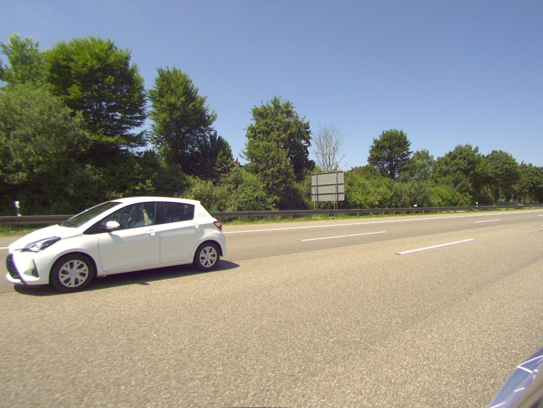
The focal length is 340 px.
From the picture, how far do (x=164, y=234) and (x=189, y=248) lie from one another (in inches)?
23.4

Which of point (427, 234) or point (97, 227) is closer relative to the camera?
point (97, 227)

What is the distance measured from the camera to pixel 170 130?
31549mm

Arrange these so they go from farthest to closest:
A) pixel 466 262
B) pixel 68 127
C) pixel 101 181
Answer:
1. pixel 101 181
2. pixel 68 127
3. pixel 466 262

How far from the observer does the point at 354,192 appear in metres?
38.1

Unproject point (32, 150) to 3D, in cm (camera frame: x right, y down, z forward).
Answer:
(-1263, -274, 1728)

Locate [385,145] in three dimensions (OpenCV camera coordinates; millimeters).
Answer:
(16161, -8005, 48750)

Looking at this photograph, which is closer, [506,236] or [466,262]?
[466,262]

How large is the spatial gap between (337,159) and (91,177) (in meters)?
29.2

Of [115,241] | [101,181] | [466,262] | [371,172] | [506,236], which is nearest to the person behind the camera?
[115,241]

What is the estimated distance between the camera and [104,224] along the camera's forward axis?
6.14m

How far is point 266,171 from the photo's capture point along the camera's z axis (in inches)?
1210

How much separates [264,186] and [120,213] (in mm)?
23431

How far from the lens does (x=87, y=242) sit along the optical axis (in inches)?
216

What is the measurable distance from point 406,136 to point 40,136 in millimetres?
43882

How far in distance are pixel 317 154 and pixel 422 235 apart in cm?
2554

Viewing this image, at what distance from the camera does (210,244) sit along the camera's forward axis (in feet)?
22.9

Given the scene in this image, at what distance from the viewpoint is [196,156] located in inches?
1179

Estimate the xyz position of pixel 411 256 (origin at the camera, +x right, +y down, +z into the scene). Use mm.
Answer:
(3640, 1324, 8953)

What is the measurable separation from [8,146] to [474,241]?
2168 cm

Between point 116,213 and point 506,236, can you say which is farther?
point 506,236

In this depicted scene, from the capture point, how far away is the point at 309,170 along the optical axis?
3584 centimetres

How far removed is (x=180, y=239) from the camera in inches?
255
